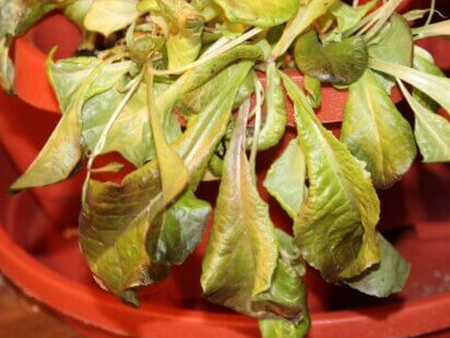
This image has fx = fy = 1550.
1. Find the depth of the yellowing leaf at 238,233. Use centimetres.
60.3 centimetres
2. Please determine how far apart the red plastic planter at 340,316 and the surface at 89,95 are. Use centimetres.
15.3 centimetres
3. Camera distance of the surface at 30,127, in centimetres?
75.8 centimetres
